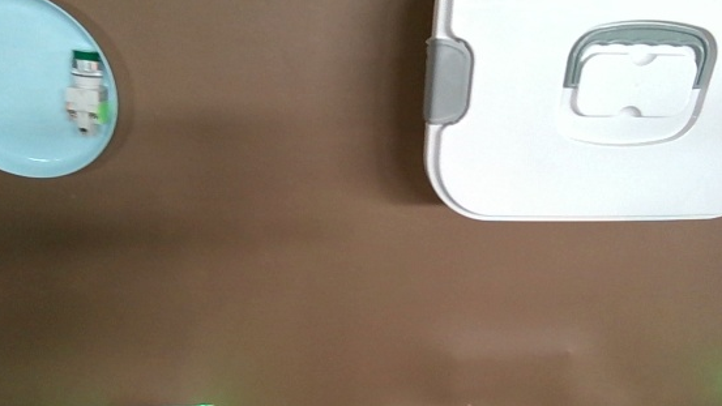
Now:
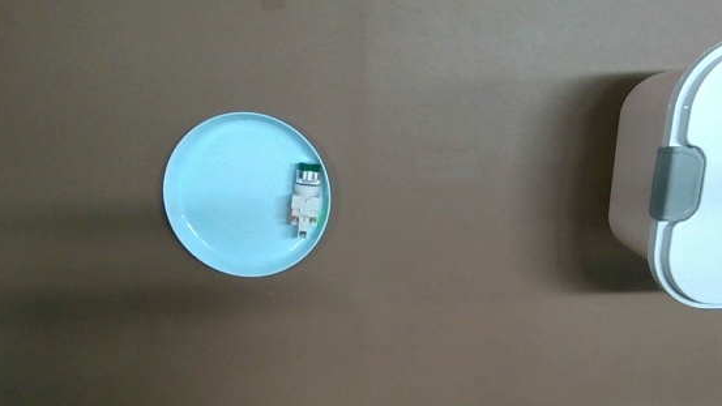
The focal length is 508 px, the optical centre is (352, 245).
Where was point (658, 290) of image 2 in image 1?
hidden
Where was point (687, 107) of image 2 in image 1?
out of view
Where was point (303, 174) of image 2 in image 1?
[77, 63]
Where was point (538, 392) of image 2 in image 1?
[365, 304]
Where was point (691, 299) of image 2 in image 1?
[467, 210]
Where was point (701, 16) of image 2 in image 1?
out of view
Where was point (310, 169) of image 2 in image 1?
[86, 57]
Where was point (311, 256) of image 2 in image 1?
[105, 157]
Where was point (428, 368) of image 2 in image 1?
[249, 278]
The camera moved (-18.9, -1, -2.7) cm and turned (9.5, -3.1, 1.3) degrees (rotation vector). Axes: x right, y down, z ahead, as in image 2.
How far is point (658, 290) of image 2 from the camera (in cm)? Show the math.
Match in image 1: hidden, so can't triangulate
Estimated depth ≈ 62.3 cm
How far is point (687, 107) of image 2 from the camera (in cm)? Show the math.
Match in image 1: out of view, so can't triangulate
Estimated depth ≈ 41.8 cm
